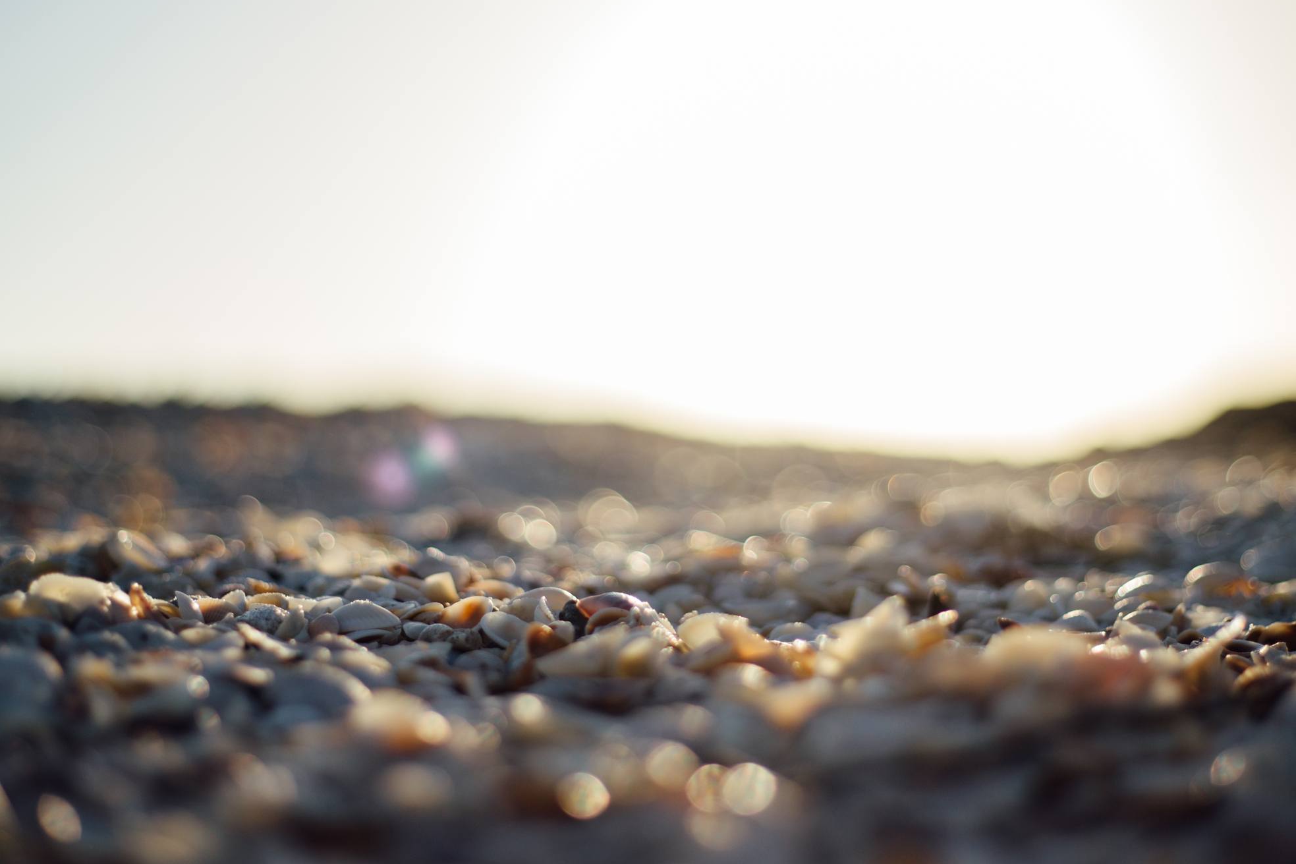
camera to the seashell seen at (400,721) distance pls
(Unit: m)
The camera is 0.204m from the seashell seen at (400,721).
